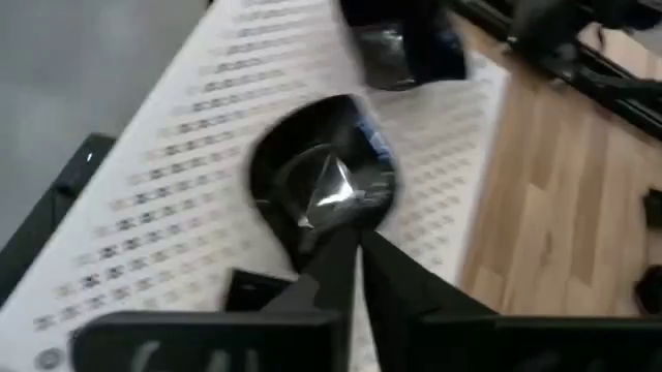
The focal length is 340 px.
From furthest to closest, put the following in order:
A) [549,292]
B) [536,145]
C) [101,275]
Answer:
1. [536,145]
2. [549,292]
3. [101,275]

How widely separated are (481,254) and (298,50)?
0.324m

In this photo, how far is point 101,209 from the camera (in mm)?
155

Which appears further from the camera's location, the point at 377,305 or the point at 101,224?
the point at 101,224

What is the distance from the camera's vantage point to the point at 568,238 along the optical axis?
0.446 m

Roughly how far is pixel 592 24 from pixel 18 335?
63.7cm

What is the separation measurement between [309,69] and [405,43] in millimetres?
60

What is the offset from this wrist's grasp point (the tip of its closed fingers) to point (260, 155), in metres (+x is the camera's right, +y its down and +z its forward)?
(-0.047, -0.036, 0.059)

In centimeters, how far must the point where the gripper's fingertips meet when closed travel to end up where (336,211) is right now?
6.6

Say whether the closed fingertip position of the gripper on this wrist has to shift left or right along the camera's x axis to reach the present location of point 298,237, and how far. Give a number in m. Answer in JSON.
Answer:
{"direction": "left", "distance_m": 0.027}

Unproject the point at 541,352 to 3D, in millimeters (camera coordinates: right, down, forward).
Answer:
(23, 18, 36)

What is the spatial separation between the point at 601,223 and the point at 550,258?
115 millimetres

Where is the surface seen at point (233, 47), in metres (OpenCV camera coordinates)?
(-0.057, -0.082, 0.191)

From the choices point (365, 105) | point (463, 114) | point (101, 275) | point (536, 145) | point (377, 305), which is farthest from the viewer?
point (536, 145)

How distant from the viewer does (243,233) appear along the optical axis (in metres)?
0.177

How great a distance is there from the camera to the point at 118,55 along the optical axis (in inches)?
43.39

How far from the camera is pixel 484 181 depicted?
0.425 metres

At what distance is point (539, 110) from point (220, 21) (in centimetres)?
46.6

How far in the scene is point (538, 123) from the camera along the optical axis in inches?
18.74

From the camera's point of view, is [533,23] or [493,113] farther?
[533,23]

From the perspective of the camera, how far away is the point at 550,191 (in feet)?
1.493

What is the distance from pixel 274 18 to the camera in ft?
0.663

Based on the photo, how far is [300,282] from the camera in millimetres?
69

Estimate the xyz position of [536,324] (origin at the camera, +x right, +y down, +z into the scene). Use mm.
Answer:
(22, 14, 35)

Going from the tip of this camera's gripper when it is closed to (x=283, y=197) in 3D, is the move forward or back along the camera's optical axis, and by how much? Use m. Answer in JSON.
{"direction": "forward", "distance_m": 0.058}

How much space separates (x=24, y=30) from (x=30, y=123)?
0.995 feet

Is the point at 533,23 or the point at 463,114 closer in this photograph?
the point at 463,114
